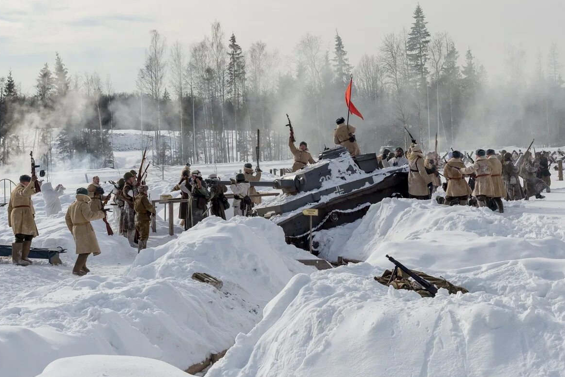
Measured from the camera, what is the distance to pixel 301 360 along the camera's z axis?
4.25 meters

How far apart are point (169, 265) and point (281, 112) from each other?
39901 mm

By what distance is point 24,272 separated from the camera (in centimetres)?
973

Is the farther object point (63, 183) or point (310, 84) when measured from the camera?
point (310, 84)

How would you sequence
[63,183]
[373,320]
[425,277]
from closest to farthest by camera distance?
[373,320], [425,277], [63,183]

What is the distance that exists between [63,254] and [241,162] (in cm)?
3106

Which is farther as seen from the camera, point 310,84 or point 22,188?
point 310,84

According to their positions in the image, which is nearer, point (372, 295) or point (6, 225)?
point (372, 295)

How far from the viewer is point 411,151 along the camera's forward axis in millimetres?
13325

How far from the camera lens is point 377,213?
1211 cm

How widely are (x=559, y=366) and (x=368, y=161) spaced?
10.2 meters

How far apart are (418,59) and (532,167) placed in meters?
30.2

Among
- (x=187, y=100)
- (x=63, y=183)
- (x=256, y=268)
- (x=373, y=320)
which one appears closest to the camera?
(x=373, y=320)

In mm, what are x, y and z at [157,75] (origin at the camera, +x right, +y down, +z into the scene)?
(-8518, -7742, 42279)

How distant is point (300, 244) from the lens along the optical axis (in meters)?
12.4

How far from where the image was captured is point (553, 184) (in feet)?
68.2

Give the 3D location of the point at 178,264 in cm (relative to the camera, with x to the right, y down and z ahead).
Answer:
(-144, 106, 860)

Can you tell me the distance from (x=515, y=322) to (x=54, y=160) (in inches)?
1819

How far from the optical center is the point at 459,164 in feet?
41.3

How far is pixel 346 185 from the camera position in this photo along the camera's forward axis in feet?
42.5

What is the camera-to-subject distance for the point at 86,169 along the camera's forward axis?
38.8m

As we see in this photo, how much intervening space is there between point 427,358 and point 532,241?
4.92 metres

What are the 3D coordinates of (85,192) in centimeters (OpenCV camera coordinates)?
(-332, 7, 1042)
